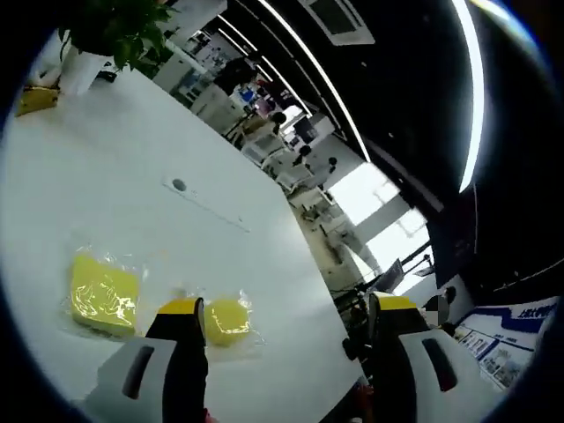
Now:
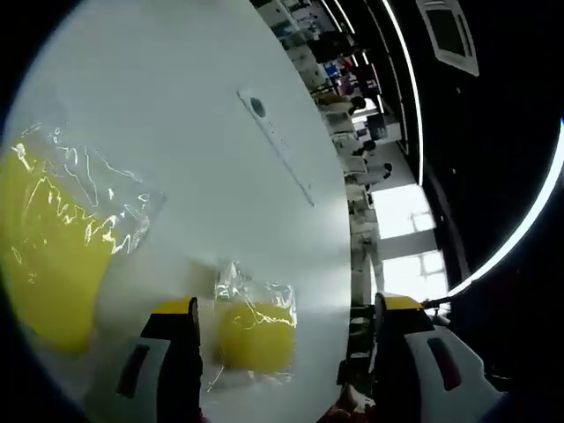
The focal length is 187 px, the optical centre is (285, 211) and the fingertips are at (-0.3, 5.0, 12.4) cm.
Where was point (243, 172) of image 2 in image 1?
[185, 233]
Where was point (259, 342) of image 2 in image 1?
[219, 332]
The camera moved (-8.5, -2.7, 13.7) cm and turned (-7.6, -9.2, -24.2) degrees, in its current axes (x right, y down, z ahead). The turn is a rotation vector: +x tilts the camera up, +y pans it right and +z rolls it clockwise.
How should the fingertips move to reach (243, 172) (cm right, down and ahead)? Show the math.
In image 1: (185, 233)
Lens distortion: too large to triangulate
Estimated depth ≈ 22.1 cm
Right of the camera ≈ -5.1 cm
Down from the camera ≈ -4.8 cm
From the fingertips = (right, down, depth) − fingertips = (-5.1, -4.8, 22.1) − (-0.3, 5.0, 12.4) = (-4.8, -9.8, 9.7) cm
Would closing now pinch that exact spot? no
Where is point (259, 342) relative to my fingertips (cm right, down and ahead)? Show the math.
In image 1: (219, 332)
Lens distortion: too large to triangulate
Estimated depth ≈ 13.0 cm
Right of the camera ≈ -2.2 cm
Down from the camera ≈ 11.2 cm
From the fingertips = (right, down, depth) − fingertips = (-2.2, 11.2, 13.0) − (-0.3, 5.0, 12.4) = (-1.9, 6.2, 0.6) cm
Would closing now pinch that exact spot? no
